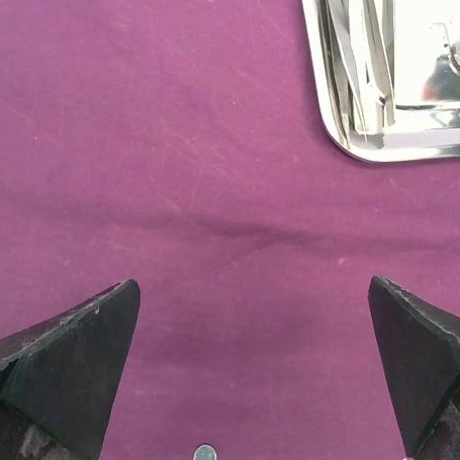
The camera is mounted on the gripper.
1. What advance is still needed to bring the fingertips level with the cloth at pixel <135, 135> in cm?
10.0
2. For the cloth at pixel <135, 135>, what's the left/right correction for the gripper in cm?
6.9 left
